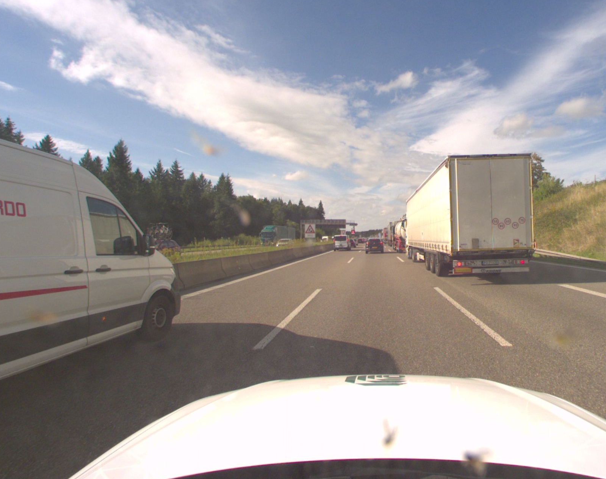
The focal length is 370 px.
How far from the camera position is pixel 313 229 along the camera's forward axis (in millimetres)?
43342

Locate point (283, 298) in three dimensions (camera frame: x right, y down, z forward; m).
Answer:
(-0.41, 1.50, 9.79)

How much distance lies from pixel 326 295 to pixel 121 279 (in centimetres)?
546

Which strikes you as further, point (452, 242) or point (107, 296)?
point (452, 242)

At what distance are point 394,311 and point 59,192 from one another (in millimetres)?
5666

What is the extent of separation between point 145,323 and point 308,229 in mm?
37838

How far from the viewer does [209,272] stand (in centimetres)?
1547

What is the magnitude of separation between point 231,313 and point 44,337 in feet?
13.2

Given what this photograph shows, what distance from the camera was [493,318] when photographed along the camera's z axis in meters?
6.17

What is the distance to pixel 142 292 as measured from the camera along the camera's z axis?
19.5 feet

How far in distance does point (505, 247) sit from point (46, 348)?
34.6 feet

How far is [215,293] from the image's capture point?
11.3 meters

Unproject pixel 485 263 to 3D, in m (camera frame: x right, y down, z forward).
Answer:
(5.77, 0.75, 10.69)

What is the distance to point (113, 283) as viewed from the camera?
17.3 feet

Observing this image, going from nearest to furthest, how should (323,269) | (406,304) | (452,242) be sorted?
1. (406,304)
2. (452,242)
3. (323,269)

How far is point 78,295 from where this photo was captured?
4.68 metres

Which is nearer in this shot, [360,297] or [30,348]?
[30,348]

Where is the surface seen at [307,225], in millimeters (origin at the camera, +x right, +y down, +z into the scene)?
(908, -1628, 43458)

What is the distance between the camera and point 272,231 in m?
70.0

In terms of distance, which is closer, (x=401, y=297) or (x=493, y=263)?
(x=401, y=297)

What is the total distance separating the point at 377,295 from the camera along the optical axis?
9397 millimetres

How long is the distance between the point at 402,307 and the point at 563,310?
3.23m

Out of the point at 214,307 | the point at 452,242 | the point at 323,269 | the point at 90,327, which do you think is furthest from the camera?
the point at 323,269
